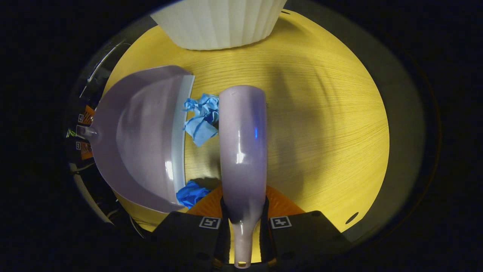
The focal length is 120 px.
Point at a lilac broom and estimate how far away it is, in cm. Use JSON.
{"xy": [241, 147], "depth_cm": 8.8}
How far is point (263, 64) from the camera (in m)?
0.156
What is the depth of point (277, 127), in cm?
15.8
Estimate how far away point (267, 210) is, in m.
0.085
